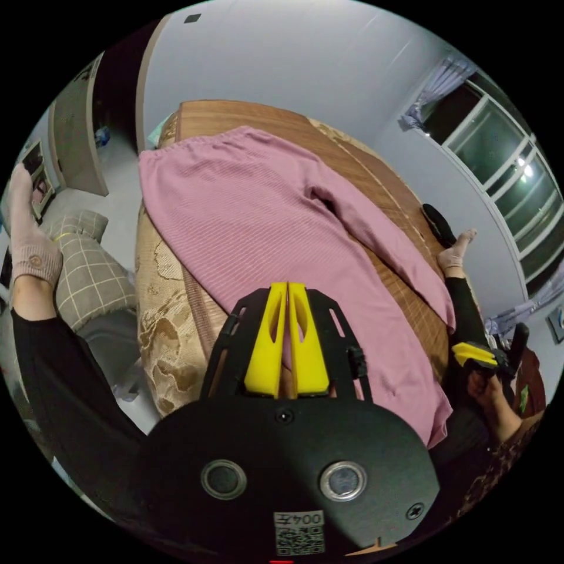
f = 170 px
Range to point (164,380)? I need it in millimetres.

151

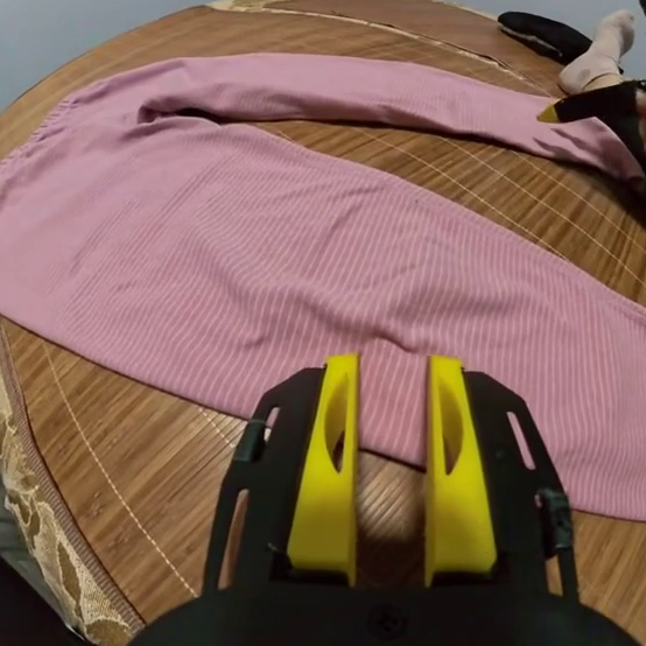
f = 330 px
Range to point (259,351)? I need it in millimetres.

206

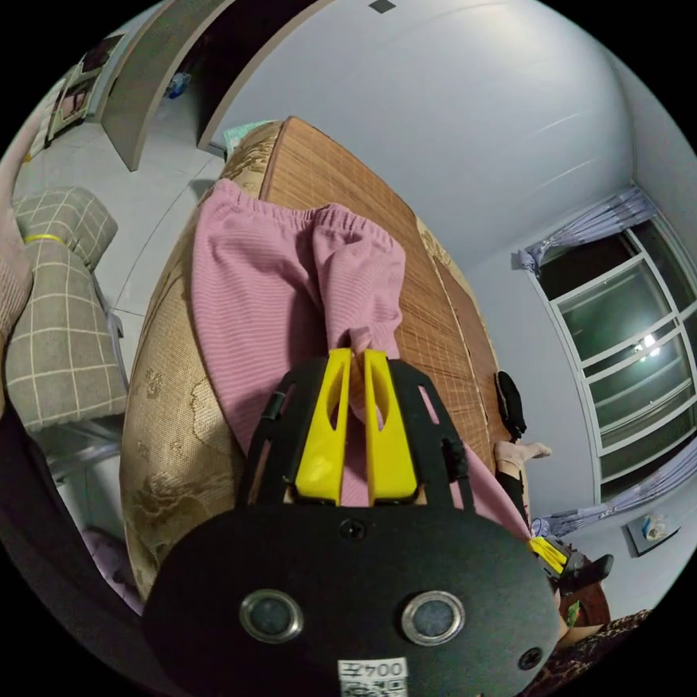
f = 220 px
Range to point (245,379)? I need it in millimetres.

215

